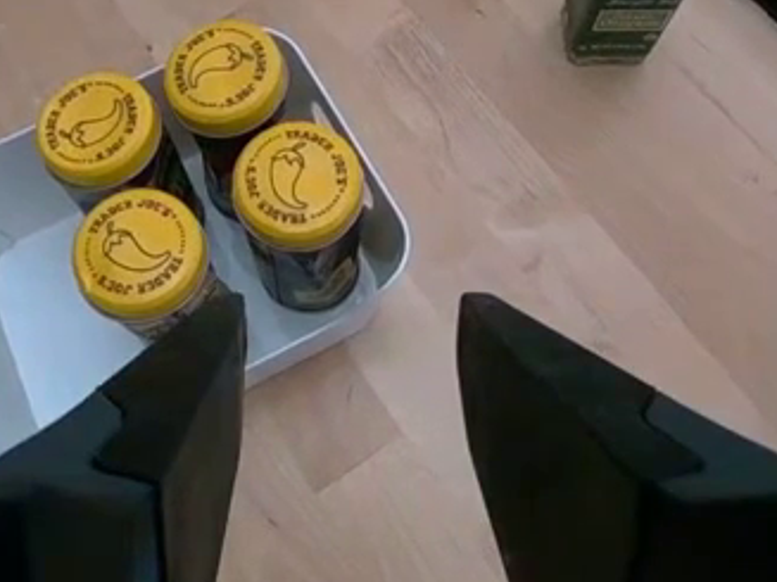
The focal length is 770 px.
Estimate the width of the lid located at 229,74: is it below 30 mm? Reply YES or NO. NO.
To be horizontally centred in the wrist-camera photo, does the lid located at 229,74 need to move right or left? Right.
